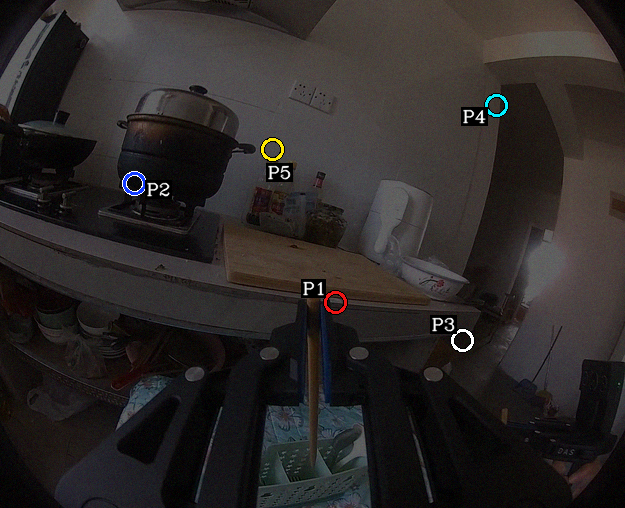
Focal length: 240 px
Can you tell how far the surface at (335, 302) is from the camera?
approx. 37.6 centimetres
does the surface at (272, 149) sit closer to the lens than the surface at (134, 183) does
no
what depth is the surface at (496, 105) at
approx. 115.9 centimetres
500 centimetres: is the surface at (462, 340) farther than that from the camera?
no
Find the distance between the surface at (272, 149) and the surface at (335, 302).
approx. 64.0 centimetres
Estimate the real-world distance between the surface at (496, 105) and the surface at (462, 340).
approx. 256.0 centimetres
